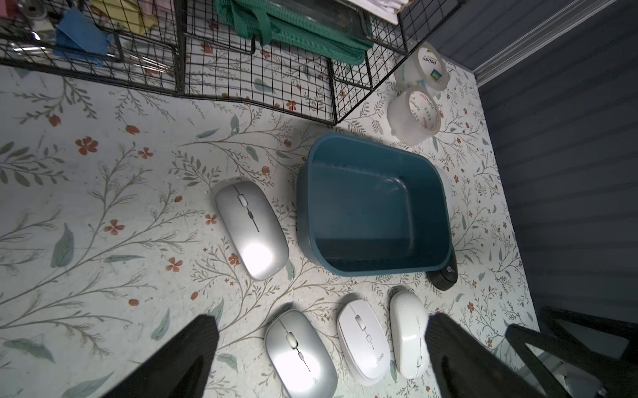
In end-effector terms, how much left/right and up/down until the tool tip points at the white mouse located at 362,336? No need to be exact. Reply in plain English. Needs 0.06 m right and 0.18 m down to point at the white mouse located at 362,336.
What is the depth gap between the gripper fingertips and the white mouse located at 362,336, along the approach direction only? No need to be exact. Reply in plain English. 0.12 m.
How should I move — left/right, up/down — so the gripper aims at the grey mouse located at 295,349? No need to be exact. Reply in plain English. 0.02 m left and 0.16 m down.
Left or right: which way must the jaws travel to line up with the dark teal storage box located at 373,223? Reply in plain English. Right, that's it.
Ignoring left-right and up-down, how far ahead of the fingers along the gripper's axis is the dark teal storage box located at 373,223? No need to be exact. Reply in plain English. 0.24 m.
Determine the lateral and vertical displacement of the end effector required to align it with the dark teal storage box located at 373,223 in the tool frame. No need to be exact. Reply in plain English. The alignment correction needed for the dark teal storage box located at 373,223 in the gripper's own frame is 0.09 m right and 0.11 m down.
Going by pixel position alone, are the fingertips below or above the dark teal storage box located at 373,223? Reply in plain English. The fingertips appear below the dark teal storage box located at 373,223 in the image.
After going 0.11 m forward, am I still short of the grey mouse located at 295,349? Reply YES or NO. NO
